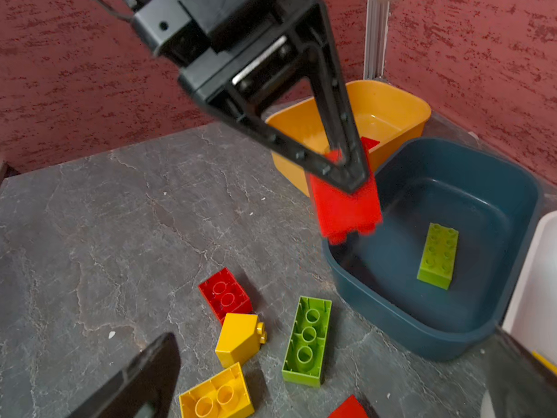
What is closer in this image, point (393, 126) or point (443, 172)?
point (443, 172)

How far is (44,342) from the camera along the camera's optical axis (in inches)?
13.71

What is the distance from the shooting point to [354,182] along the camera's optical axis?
14.7cm

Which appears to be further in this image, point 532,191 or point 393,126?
point 393,126

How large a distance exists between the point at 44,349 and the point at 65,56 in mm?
404

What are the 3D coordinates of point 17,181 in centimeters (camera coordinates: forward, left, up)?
(54.0, 38.8, 4.4)

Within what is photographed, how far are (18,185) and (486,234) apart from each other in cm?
66.1

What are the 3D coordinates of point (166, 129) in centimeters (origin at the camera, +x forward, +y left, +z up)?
(64.3, 21.4, 14.9)

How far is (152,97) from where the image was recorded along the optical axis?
1.960ft

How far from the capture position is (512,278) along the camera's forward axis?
9.38 inches

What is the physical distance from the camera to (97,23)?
19.89 inches

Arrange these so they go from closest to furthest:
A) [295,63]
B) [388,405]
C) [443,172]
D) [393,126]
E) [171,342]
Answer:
[171,342] < [295,63] < [388,405] < [443,172] < [393,126]

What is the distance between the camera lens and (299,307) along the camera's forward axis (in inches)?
11.93

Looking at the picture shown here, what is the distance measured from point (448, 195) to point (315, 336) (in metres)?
0.254

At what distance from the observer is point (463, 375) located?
0.854 feet

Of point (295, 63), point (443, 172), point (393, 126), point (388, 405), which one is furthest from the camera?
point (393, 126)

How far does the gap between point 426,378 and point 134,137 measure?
0.602 m

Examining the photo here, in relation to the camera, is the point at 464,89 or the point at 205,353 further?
the point at 464,89

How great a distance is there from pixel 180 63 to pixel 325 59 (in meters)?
0.058

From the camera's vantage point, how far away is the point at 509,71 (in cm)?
40.9

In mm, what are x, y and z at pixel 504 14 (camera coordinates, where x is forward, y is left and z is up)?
(384, -329, 265)

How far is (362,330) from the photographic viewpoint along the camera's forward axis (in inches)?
11.84

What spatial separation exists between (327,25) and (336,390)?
0.263m
